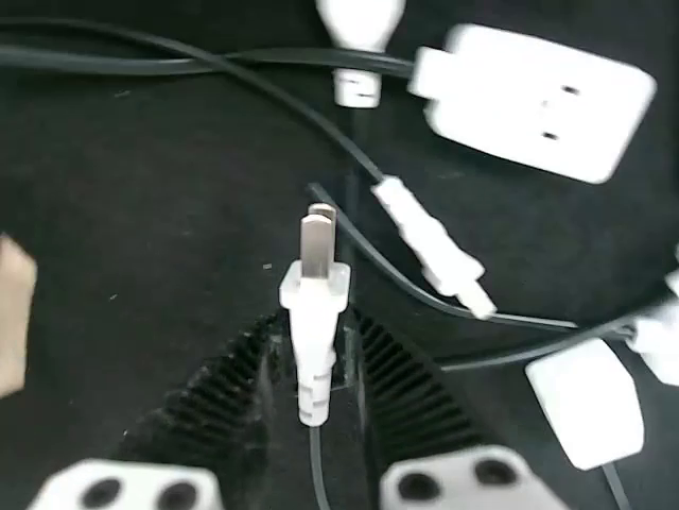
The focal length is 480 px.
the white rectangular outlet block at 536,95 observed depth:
13 cm
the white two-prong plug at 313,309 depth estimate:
12 cm
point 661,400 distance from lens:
22 cm
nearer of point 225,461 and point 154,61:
point 225,461
